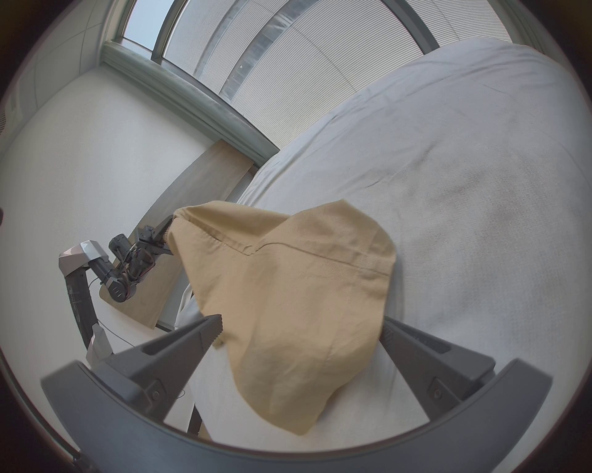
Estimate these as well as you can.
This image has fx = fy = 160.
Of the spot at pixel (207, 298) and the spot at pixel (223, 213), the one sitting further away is the spot at pixel (223, 213).
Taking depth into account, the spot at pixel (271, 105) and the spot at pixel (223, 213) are 123.8cm apart.
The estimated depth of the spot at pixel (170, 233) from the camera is 25.3cm.
